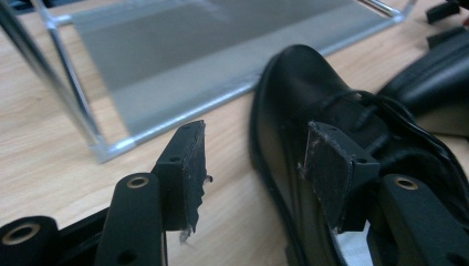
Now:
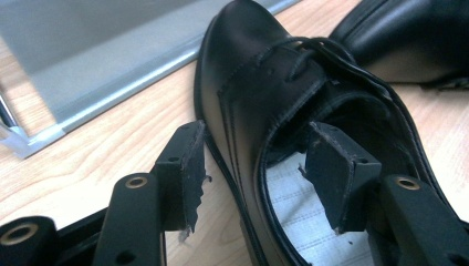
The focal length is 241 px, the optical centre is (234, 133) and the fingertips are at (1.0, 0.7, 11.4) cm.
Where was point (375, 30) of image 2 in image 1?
[428, 87]
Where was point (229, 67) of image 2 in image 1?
[291, 107]
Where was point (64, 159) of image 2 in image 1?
[133, 168]
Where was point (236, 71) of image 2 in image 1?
[299, 113]
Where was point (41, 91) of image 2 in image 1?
[118, 106]
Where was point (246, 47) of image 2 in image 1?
[306, 91]
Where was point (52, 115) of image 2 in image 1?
[126, 128]
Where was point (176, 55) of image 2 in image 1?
[234, 86]
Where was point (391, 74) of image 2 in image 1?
[437, 126]
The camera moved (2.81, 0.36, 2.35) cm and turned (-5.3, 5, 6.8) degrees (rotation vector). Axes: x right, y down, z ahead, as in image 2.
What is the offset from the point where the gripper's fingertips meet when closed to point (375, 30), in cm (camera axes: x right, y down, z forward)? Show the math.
Same point in image 1: (428, 87)
Lens distortion: small
With the camera's turn undone = (428, 87) rotated by (5.3, -5, -6.8) degrees = (392, 46)
Disparity in x = 392 − 375 = 17 px
Pixels from centre = 392 − 234 = 158 px
Depth = (focal length × move right − pixels from centre × move ahead) / disparity = (241 × 2.81 − 158 × 2.35) / 17 = (677.21 − 371.3) / 17 = 305.91 / 17 = 18.0 cm
Right of the camera = (x − centre x) × depth / focal length = (375 − 234) × 18.0 / 241 = 10.5 cm
Down from the camera = (y − centre y) × depth / focal length = (30 − 133) × 18.0 / 241 = -7.7 cm
From the fingertips = (right, down, depth) − fingertips = (10.5, -7.7, 18.0) − (1.0, 0.7, 11.4) = (9.5, -8.4, 6.6) cm
Between the fingers? no
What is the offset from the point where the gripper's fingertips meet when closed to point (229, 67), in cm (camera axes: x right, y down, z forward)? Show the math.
Same point in image 1: (291, 107)
Lens distortion: small
With the camera's turn undone = (291, 107) rotated by (5.3, -5, -6.8) degrees = (265, 79)
Disparity in x = 265 − 229 = 36 px
Pixels from centre = 265 − 234 = 31 px
Depth = (focal length × move right − pixels from centre × move ahead) / disparity = (241 × 2.81 − 31 × 2.35) / 36 = (677.21 − 72.85) / 36 = 604.36 / 36 = 16.8 cm
Right of the camera = (x − centre x) × depth / focal length = (229 − 234) × 16.8 / 241 = -0.3 cm
Down from the camera = (y − centre y) × depth / focal length = (67 − 133) × 16.8 / 241 = -4.6 cm
From the fingertips = (right, down, depth) − fingertips = (-0.3, -4.6, 16.8) − (1.0, 0.7, 11.4) = (-1.3, -5.3, 5.4) cm
Between the fingers? no
